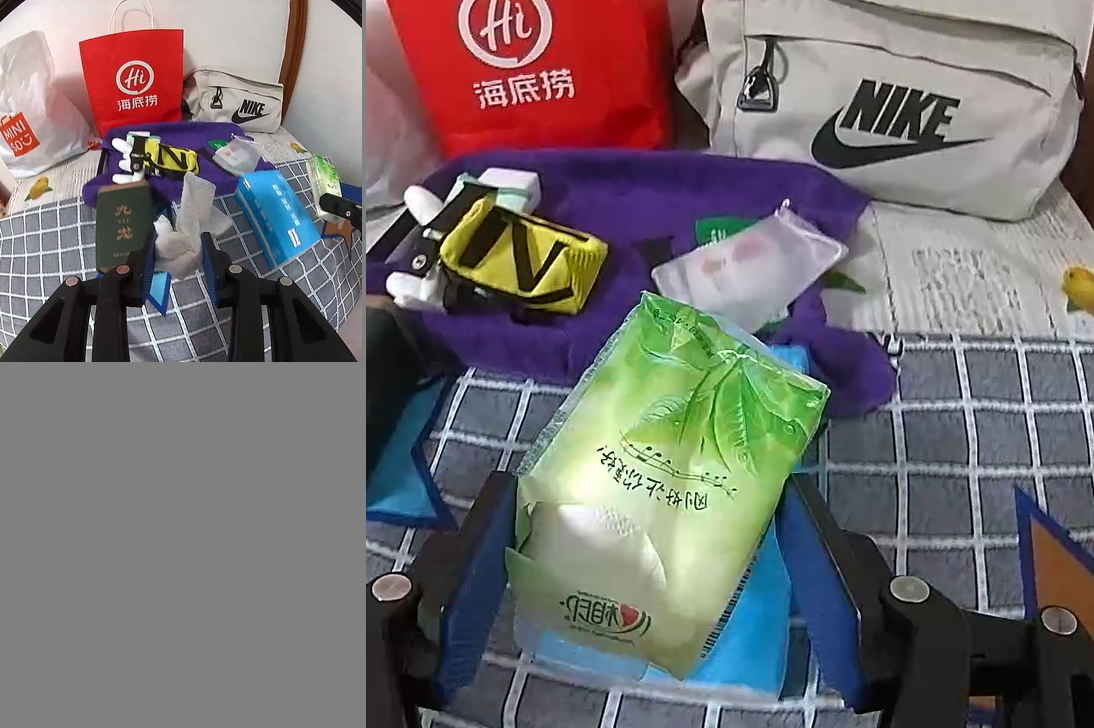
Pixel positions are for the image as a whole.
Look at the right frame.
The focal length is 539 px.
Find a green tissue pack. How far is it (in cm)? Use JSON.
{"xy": [665, 494], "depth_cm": 11.2}
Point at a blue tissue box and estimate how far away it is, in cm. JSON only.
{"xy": [743, 651], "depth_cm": 16.0}
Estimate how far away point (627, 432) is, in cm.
11.8
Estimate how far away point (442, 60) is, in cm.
41.3
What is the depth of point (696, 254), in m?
0.359
